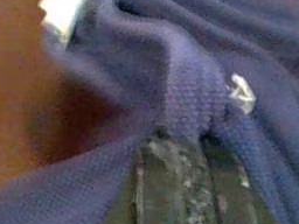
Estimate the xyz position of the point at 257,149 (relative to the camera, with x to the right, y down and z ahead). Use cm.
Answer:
(2.3, 0.8, 10.3)

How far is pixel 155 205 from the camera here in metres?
0.078

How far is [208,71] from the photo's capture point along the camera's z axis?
0.106 m

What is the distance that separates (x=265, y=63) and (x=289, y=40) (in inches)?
0.90

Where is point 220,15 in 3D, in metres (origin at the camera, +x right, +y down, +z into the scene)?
(0.023, -0.032, 0.156)

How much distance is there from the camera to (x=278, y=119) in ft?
0.414

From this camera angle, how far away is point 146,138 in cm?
9.5

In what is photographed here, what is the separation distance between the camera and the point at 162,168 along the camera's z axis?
86 mm

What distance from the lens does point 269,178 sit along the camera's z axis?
10.6 centimetres

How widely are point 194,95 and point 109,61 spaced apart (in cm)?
4.0

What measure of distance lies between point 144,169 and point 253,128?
3.4 centimetres

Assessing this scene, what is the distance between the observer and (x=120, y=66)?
0.132m

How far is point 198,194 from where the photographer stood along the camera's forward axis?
8.2 centimetres

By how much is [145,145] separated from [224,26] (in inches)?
3.12
